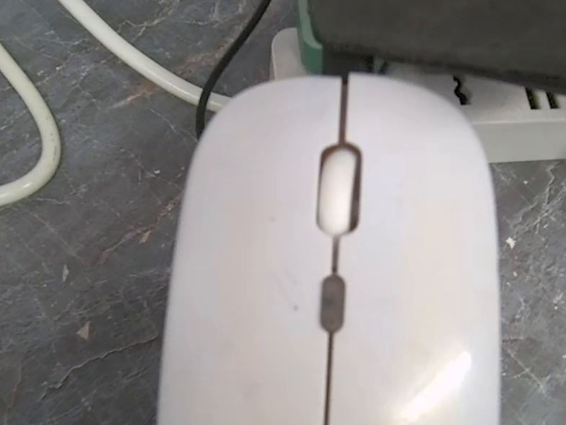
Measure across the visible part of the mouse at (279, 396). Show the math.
Real size ~ 5.7 cm
Opposite edges: (158, 394), (498, 401)
Size in the image = sqrt((498 - 158)**2 + (401 - 394)**2) = 340 px
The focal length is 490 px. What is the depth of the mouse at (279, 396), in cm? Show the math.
Depth = focal length * real size / size in the image = 490 * 5.7 / 340 = 8.2 cm
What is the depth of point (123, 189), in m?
0.205
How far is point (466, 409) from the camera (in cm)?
7.9
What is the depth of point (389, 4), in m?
0.090
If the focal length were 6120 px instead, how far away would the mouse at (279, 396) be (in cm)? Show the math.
Depth = focal length * real size / size in the image = 6120 * 5.7 / 340 = 102.6 cm
